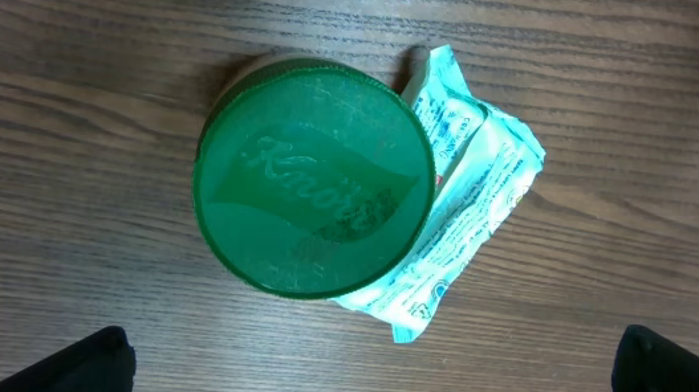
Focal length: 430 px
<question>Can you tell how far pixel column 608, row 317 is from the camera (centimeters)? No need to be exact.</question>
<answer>27</answer>
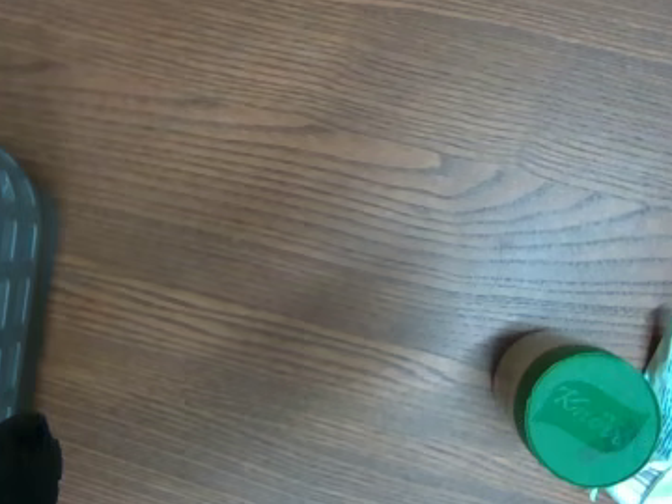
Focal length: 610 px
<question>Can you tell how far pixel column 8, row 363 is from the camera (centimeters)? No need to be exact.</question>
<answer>34</answer>
